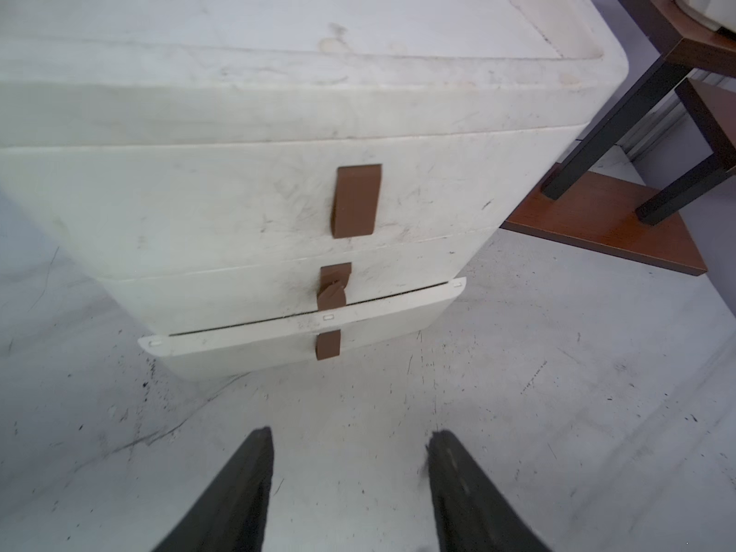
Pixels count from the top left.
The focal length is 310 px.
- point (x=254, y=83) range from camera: 9.5cm
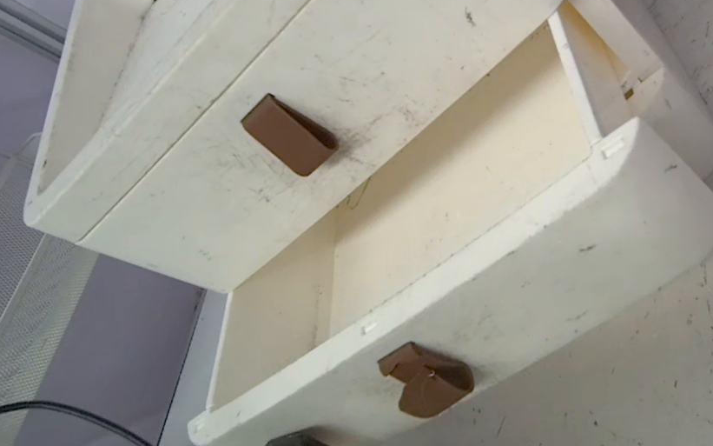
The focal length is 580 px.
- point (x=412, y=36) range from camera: 24.1cm
